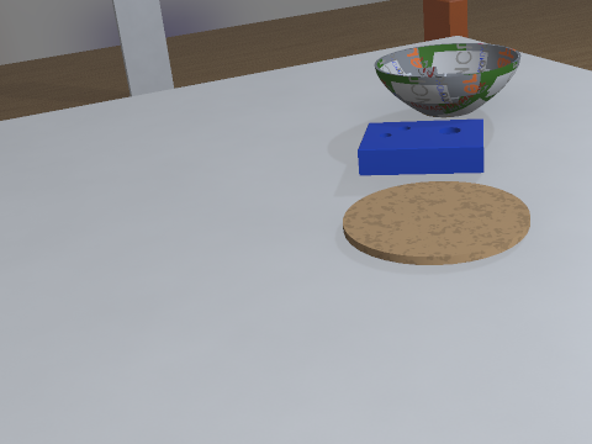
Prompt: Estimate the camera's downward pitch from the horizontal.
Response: 24°

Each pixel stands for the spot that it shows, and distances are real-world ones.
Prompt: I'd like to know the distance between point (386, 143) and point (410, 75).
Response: 138 mm

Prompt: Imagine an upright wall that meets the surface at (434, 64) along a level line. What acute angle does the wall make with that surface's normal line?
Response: 54°

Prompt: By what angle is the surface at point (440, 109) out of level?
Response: 40°

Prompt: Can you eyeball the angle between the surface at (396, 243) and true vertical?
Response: 90°

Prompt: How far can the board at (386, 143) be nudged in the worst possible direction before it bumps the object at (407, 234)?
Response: 21 mm

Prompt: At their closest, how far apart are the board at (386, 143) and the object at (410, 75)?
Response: 29 mm

